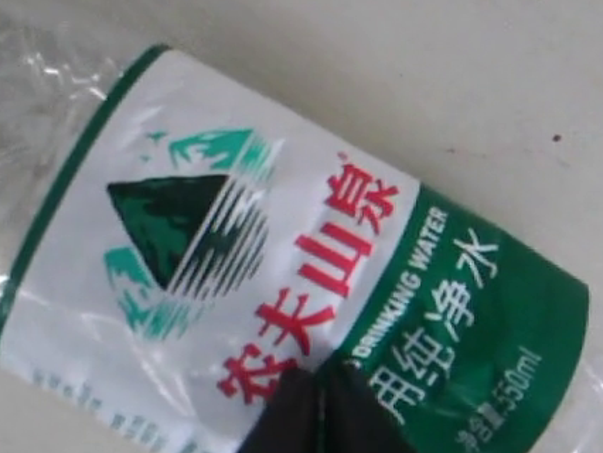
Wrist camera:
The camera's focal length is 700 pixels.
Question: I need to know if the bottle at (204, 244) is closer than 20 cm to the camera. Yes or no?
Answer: Yes.

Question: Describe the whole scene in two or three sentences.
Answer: A crinkled, clear plastic bottle lies at an angle across the view, with its printed label facing the camera. The surface beneath it is plain and light, with a couple of small dark specks to the right. A blurry dark shape, probably part of the gripper, pokes in at the bottom edge.

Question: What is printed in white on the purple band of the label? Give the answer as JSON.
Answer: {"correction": "The band is green, not purple", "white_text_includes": ["DRINKING WATER", "550ml"]}

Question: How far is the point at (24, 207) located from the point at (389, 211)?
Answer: 6.3 cm.

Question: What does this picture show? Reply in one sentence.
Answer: It shows a close-up of a clear plastic water bottle with a white and green label, lying on a pale surface.

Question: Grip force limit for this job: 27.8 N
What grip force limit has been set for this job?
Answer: The grip force limit is 27.8 N.

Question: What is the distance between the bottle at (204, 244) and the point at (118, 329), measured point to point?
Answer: 2.1 cm.

